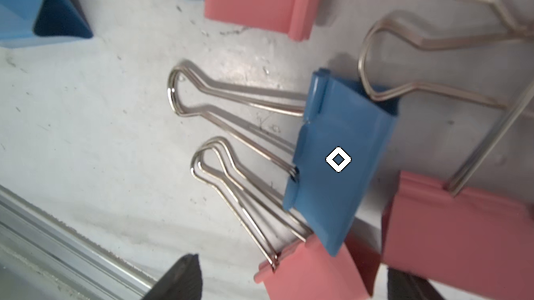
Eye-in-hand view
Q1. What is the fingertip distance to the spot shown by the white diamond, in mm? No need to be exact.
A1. approx. 46 mm

